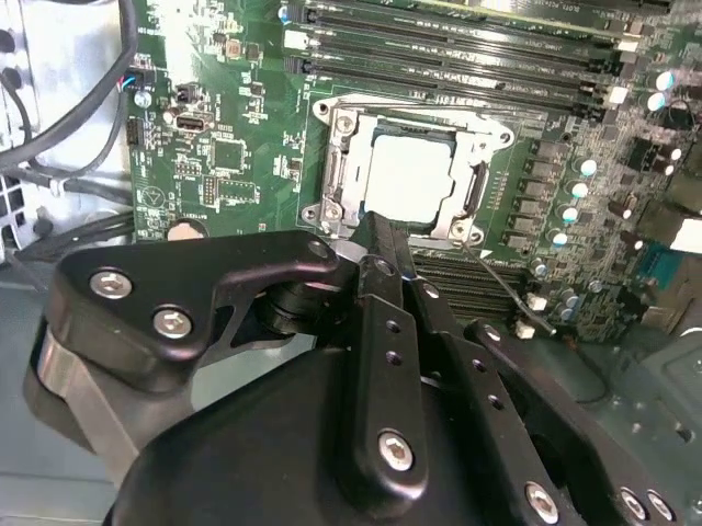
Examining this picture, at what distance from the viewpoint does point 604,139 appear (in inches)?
8.85

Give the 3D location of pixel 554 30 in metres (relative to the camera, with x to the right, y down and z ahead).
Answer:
(0.096, -0.107, 0.200)

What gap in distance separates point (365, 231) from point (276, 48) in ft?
0.352

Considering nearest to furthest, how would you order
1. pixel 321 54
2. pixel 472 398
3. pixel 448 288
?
pixel 472 398, pixel 321 54, pixel 448 288

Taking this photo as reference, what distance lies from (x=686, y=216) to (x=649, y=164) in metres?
0.031

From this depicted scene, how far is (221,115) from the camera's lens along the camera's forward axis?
8.57 inches

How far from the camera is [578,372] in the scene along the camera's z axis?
255mm

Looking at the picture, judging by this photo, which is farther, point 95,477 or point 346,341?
point 95,477

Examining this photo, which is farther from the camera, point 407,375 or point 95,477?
point 95,477

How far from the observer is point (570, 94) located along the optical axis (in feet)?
0.696

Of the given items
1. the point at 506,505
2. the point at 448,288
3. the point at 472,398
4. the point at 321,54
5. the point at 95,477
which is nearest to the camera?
the point at 506,505

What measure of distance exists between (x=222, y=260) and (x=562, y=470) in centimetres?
8.8

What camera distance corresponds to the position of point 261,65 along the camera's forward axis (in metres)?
0.208

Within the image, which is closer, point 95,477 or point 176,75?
point 95,477

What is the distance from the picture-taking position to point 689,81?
8.37 inches

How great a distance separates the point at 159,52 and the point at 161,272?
0.553ft

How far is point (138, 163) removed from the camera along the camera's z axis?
228 millimetres

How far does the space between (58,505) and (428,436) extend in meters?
0.133

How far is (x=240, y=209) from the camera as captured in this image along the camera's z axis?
0.240m

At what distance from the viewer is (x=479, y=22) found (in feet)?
0.649

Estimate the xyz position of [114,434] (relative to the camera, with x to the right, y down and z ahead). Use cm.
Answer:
(-3.6, 2.7, 6.5)

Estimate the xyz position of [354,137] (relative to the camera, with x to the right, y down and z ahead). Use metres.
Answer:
(0.003, -0.061, 0.216)

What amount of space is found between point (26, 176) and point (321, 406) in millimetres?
243
